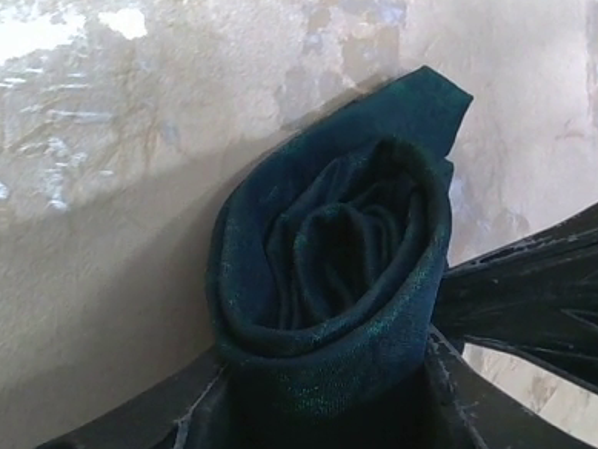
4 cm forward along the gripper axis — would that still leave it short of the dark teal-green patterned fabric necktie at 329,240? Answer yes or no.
No.
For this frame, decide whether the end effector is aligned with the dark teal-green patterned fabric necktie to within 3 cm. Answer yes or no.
Yes.
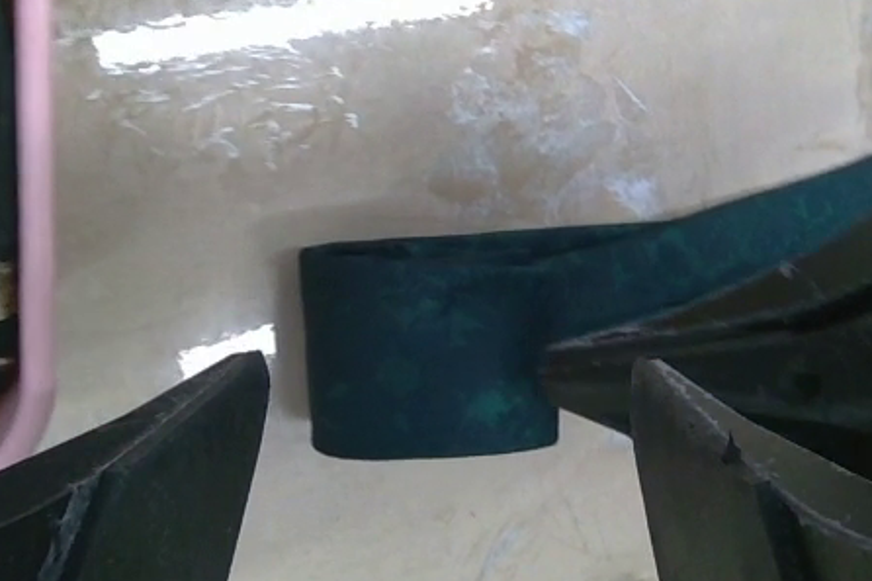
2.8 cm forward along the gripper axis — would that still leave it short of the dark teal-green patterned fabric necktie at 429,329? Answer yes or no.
Yes.
